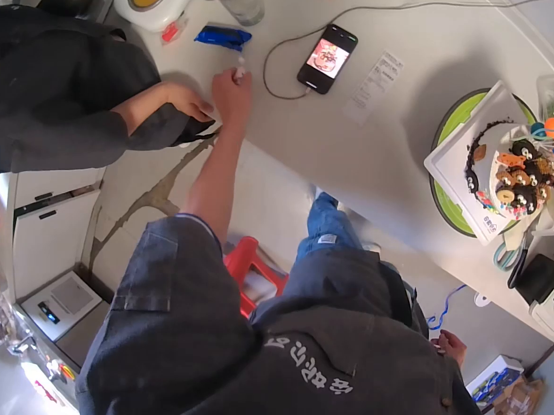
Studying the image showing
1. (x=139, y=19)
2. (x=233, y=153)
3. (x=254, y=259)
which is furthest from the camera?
(x=254, y=259)

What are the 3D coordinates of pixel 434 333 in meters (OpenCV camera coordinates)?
(1.030, 0.881, 1.605)

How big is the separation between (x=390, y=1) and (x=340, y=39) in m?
0.159

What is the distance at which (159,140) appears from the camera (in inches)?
26.39

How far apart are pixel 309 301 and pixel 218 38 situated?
0.526 meters

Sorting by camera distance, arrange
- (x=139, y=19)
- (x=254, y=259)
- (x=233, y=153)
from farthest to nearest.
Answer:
(x=254, y=259) → (x=139, y=19) → (x=233, y=153)

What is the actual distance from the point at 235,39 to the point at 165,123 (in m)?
0.272

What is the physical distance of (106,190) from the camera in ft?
5.260

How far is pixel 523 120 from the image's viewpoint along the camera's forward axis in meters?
0.384

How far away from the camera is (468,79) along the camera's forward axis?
0.497 meters

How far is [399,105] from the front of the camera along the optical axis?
0.544 meters

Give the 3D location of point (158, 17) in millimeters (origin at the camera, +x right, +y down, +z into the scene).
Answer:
(-291, -439, 534)

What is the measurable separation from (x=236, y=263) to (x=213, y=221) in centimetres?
94.7

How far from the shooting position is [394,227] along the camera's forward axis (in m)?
0.622

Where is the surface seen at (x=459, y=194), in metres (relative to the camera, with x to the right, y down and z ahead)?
(0.328, -0.014, 0.450)

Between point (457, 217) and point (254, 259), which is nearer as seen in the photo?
point (457, 217)

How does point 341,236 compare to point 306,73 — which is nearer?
point 306,73

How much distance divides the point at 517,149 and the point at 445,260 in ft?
1.233

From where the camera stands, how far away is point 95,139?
1.467 ft

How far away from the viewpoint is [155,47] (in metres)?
0.577

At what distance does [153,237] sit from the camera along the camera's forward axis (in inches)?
11.58

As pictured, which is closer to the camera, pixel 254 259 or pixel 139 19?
pixel 139 19

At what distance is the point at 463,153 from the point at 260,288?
50.68 inches
